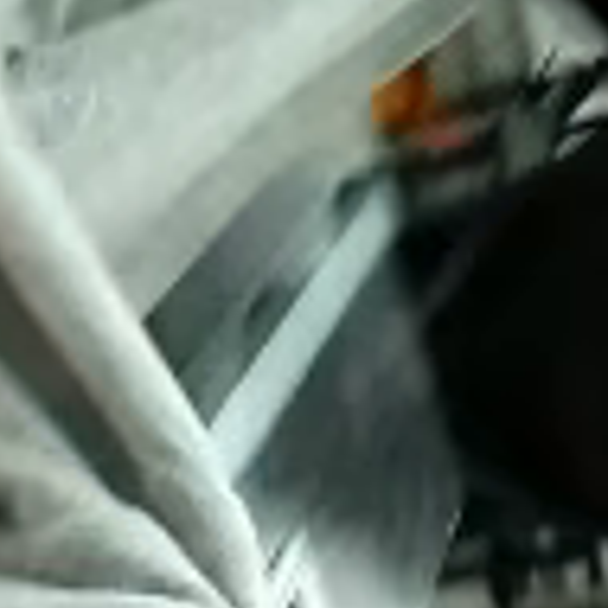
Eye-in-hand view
the spot at pixel (342, 585) depth (from camera):
1.0 m
the spot at pixel (240, 348) camera range:
0.9 m
the spot at pixel (579, 508) range from camera:
1.8 m
the spot at pixel (432, 355) z distance from camera:
1.8 m
estimated depth of the spot at pixel (329, 406):
1.0 m
camera range to the spot at pixel (508, 348):
1.8 m
